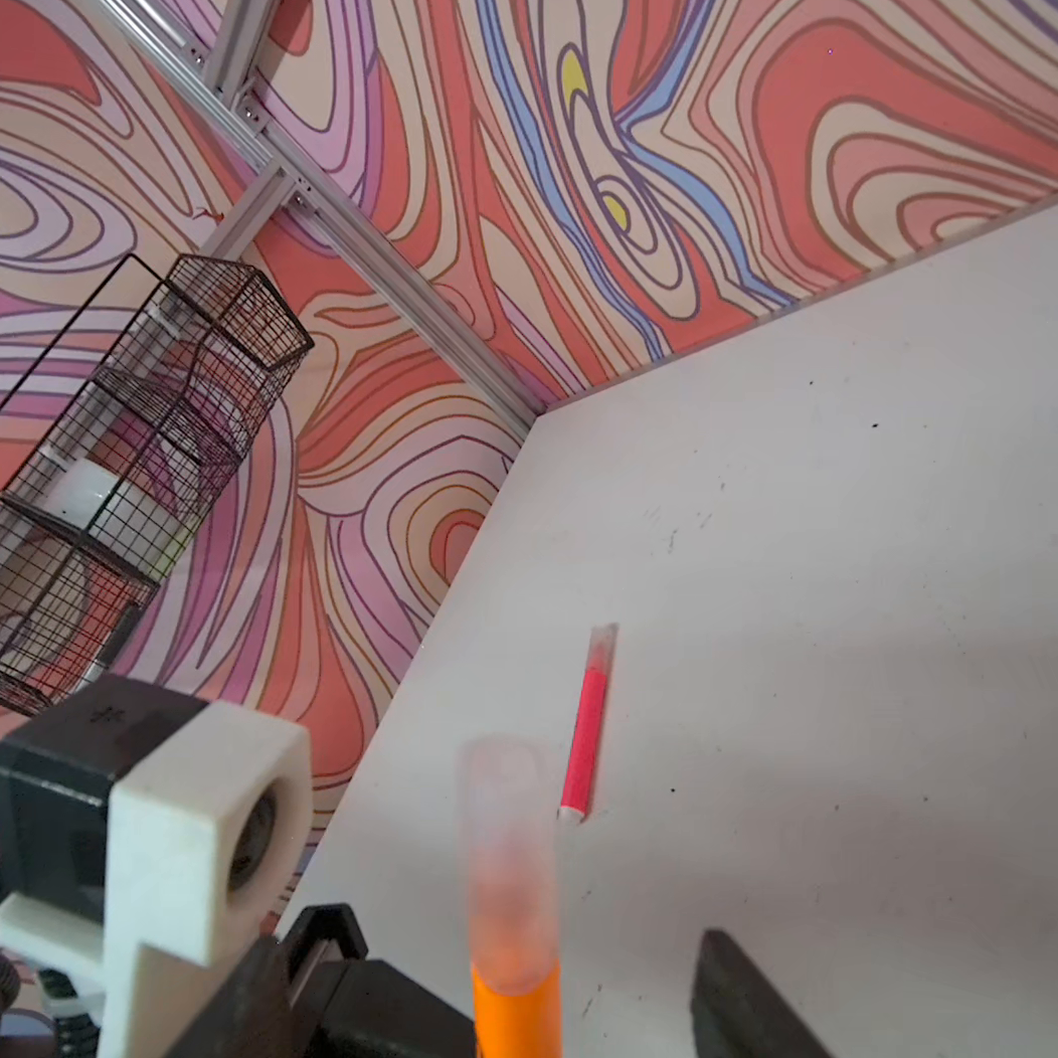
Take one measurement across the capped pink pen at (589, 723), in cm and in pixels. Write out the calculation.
True size ~ 13.2 cm
Opposite edges: (574, 816), (606, 625)
Size in the image = sqrt((606 - 574)**2 + (816 - 625)**2) = 194 px
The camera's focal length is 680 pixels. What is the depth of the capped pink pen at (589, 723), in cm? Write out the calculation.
Distance = focal length * true size / size in the image = 680 * 13.2 / 194 = 46.3 cm
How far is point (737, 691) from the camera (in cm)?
38.0
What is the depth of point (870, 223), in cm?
49.7
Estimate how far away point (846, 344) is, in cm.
47.2
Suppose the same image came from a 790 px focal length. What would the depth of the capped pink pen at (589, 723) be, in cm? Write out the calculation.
Distance = focal length * true size / size in the image = 790 * 13.2 / 194 = 53.8 cm
